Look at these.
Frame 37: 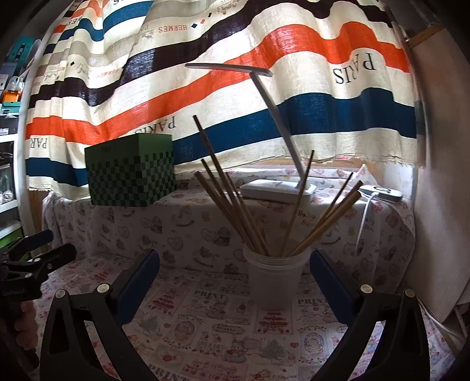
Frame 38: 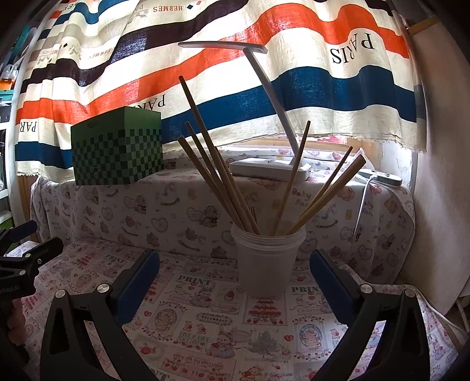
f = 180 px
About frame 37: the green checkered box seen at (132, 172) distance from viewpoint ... 0.28 m
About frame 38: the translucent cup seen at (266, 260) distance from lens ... 0.20 m
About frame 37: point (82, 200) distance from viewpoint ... 0.36 m
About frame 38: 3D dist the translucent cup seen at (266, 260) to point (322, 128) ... 0.20 m
